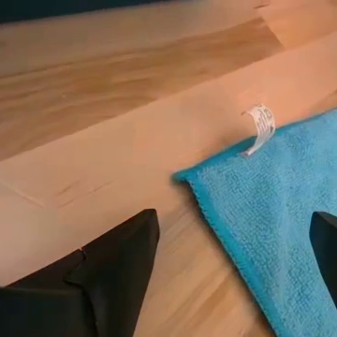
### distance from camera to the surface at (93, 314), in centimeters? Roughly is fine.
6 cm

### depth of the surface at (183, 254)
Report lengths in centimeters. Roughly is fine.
12 cm

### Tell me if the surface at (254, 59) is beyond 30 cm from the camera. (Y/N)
N

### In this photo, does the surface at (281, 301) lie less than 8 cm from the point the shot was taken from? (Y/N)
N

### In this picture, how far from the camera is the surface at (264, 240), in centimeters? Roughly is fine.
13 cm

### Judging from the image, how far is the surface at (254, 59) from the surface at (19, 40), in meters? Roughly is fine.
0.12 m

